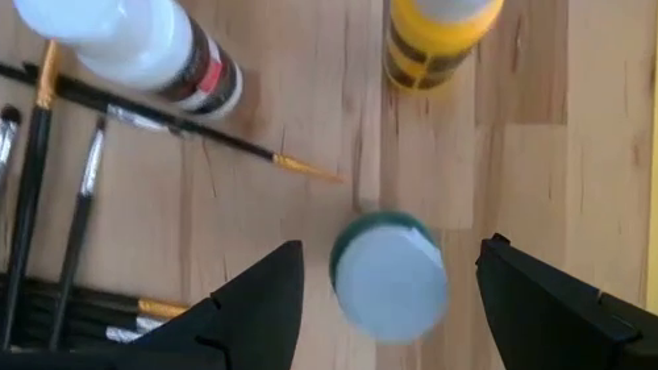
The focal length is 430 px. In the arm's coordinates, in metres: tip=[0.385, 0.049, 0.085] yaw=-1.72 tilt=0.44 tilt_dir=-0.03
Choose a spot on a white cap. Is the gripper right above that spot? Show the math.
White cap: at (388, 281)
Where the gripper would land: (399, 255)
Error right in the picture ≈ -0.002 m
Error up in the picture ≈ -0.005 m
Picture right, in the arm's axes = (cos(yaw), sin(yaw)) = (cos(-1.72), sin(-1.72)) = (-0.149, -0.989)
Picture up, in the arm's axes = (-sin(yaw), cos(yaw)) = (0.989, -0.149)
Move = error right × picture right + error up × picture up = -0.002 × (-0.149, -0.989) + (-0.005) × (0.989, -0.149) = (-0.005, 0.003) m
Goal = tip + move = (0.385, 0.049) + (-0.005, 0.003) = (0.380, 0.052) m
Distance to move = √((-0.005)² + 0.003²) = 0.006 m
Lined up (within 0.02 m)? 0.006 < 0.02, so yes
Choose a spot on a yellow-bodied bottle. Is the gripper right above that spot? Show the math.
Yellow-bodied bottle: at (448, 11)
Where the gripper would land: (399, 255)
Error right in the picture ≈ 0.014 m
Error up in the picture ≈ 0.065 m
Picture right, in the arm's axes = (cos(yaw), sin(yaw)) = (cos(-1.72), sin(-1.72)) = (-0.149, -0.989)
Picture up, in the arm's axes = (-sin(yaw), cos(yaw)) = (0.989, -0.149)
Move = error right × picture right + error up × picture up = 0.014 × (-0.149, -0.989) + 0.065 × (0.989, -0.149) = (0.062, -0.024) m
Goal = tip + move = (0.385, 0.049) + (0.062, -0.024) = (0.447, 0.025) m
Distance to move = √(0.062² + (-0.024)²) = 0.066 m
Lined up (within 0.02 m)? 0.066 ≥ 0.02, so no
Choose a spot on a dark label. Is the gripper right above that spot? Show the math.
Dark label: at (202, 66)
Where the gripper would land: (399, 255)
Error right in the picture ≈ -0.069 m
Error up in the picture ≈ 0.063 m
Picture right, in the arm's axes = (cos(yaw), sin(yaw)) = (cos(-1.72), sin(-1.72)) = (-0.149, -0.989)
Picture up, in the arm's axes = (-sin(yaw), cos(yaw)) = (0.989, -0.149)
Move = error right × picture right + error up × picture up = -0.069 × (-0.149, -0.989) + 0.063 × (0.989, -0.149) = (0.073, 0.059) m
Goal = tip + move = (0.385, 0.049) + (0.073, 0.059) = (0.458, 0.108) m
Distance to move = √(0.073² + 0.059²) = 0.094 m
Lined up (within 0.02 m)? 0.094 ≥ 0.02, so no
